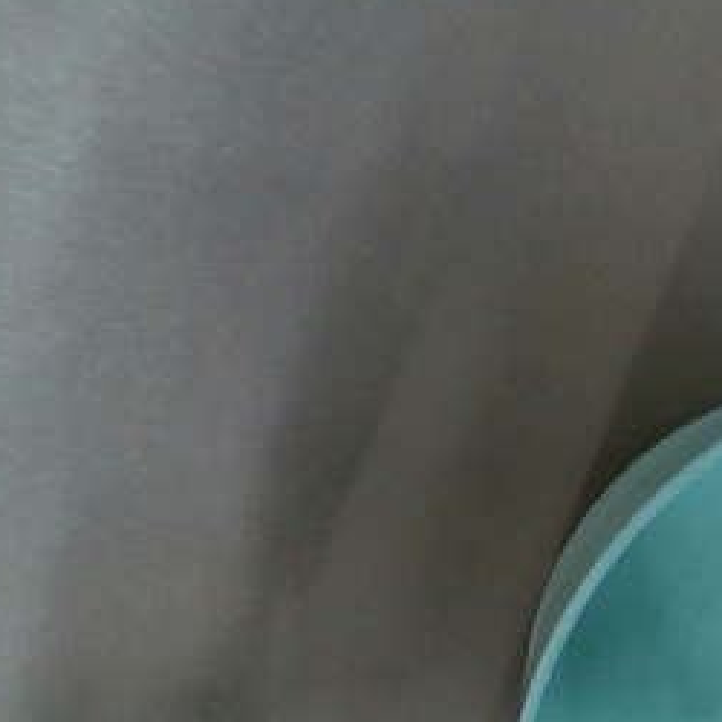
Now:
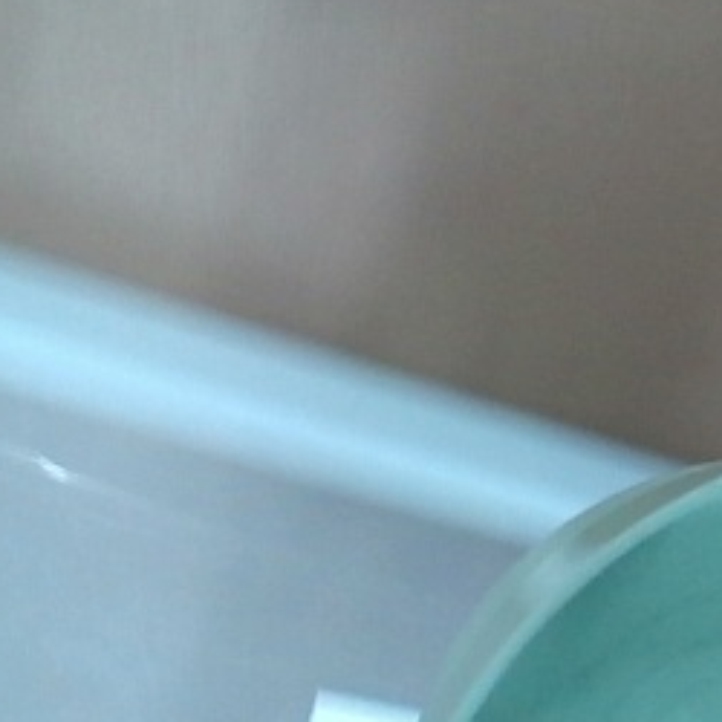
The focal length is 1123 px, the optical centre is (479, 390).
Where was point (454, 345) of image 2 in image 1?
out of view
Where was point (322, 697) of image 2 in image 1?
out of view
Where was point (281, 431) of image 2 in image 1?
out of view
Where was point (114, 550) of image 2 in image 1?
out of view
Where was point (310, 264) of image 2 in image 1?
out of view
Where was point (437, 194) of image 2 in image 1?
out of view
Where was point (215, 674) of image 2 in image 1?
out of view
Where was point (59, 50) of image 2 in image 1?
out of view
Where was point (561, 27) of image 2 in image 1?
out of view
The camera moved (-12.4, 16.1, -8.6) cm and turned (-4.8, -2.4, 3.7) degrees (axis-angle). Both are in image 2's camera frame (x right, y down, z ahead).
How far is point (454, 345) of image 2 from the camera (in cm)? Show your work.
Same point in image 1: out of view, so can't triangulate
Depth by eye: about 29.3 cm
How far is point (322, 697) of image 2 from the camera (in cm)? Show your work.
Same point in image 1: out of view, so can't triangulate
Depth by eye: about 31.6 cm
